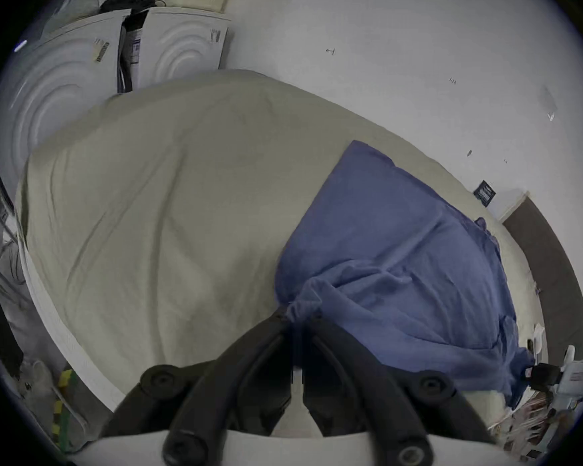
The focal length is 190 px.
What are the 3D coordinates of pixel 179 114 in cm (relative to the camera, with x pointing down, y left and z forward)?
(-24.3, 23.7, 30.1)

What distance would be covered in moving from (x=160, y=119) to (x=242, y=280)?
369mm

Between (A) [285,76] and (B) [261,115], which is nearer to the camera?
(B) [261,115]

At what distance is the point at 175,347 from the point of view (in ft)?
0.36

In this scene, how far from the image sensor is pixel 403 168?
0.45 meters

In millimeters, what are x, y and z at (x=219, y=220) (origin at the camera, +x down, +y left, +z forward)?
(-13, 75, 187)

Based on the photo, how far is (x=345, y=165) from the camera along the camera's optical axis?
323mm

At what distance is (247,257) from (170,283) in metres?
0.07

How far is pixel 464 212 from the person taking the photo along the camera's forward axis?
454mm

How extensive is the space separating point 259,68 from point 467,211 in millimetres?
1283

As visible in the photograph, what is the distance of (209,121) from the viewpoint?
0.31 m

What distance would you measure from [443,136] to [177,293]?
126.0 centimetres

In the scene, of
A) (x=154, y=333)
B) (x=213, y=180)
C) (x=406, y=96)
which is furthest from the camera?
(x=406, y=96)

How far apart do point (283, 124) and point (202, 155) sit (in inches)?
8.58

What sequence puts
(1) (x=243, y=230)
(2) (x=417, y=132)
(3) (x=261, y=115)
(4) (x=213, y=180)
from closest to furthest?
(1) (x=243, y=230)
(4) (x=213, y=180)
(3) (x=261, y=115)
(2) (x=417, y=132)

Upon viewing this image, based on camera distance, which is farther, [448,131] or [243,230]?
[448,131]

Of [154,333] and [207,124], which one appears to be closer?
[154,333]

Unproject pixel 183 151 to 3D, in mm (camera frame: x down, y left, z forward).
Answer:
(-118, 161, 235)

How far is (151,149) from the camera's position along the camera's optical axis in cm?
22.1

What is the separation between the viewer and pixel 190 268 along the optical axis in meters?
0.15

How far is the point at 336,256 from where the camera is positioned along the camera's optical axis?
20.0 centimetres

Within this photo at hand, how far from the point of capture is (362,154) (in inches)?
14.45

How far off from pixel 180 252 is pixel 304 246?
12.4cm
